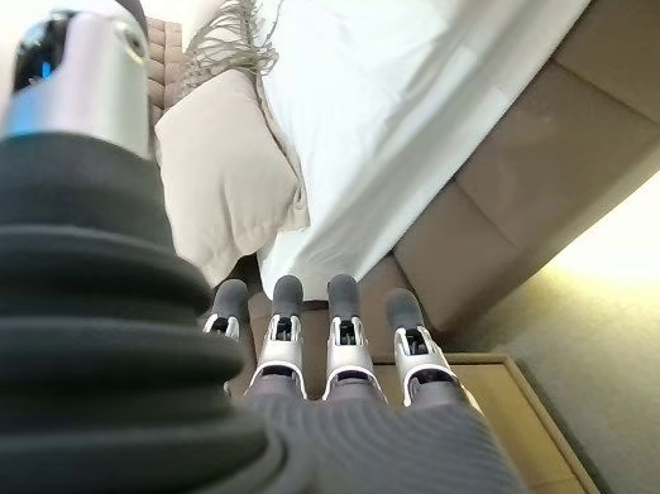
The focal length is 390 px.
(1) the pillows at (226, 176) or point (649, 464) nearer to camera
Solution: point (649, 464)
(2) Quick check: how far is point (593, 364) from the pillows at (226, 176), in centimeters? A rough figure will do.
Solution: 70
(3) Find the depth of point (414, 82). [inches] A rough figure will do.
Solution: 22
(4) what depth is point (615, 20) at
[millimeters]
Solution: 496
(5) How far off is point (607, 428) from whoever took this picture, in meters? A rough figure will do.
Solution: 0.65
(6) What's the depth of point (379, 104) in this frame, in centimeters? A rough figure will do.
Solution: 59
